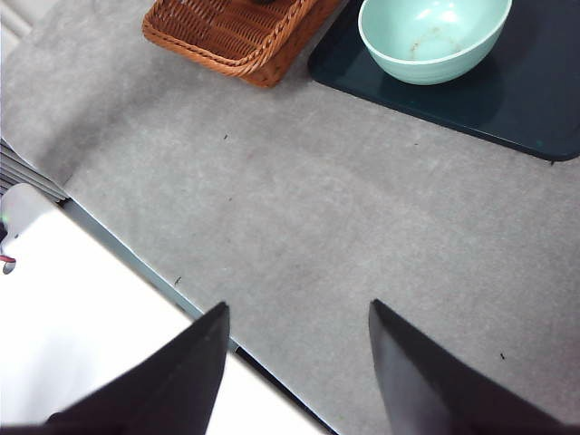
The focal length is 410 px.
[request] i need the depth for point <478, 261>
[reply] 11.8 in
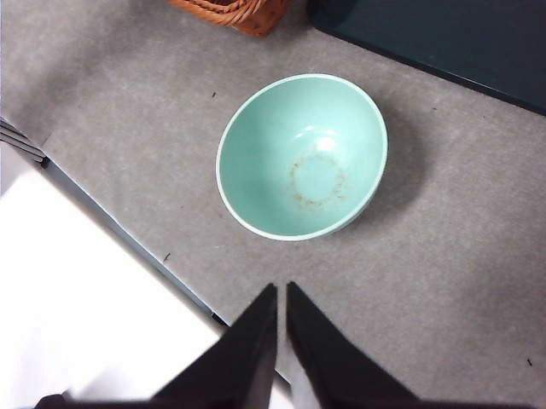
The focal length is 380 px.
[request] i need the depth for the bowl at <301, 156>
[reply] 12.4 in
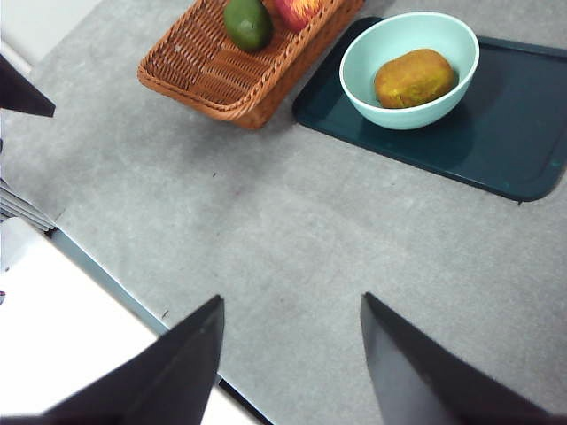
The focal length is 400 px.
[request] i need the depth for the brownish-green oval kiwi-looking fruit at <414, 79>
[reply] 14.2 in
